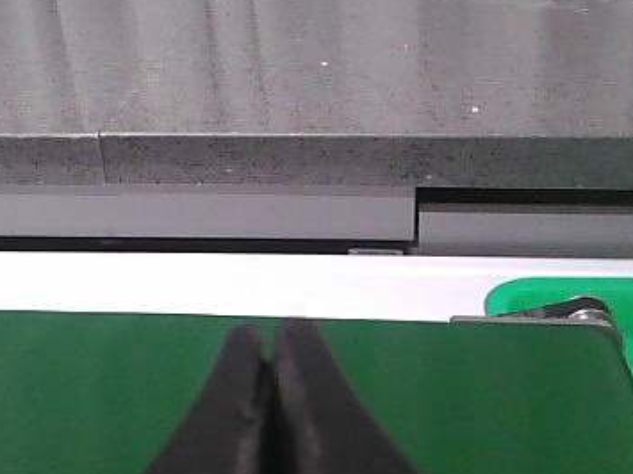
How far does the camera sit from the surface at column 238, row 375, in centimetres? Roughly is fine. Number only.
10
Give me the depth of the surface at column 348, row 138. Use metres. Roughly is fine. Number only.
0.59
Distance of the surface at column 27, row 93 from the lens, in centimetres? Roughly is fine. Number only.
68
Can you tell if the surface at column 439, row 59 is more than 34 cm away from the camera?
Yes.
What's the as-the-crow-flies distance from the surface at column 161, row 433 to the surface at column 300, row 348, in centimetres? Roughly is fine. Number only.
28
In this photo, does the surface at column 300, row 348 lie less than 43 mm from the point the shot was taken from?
No.
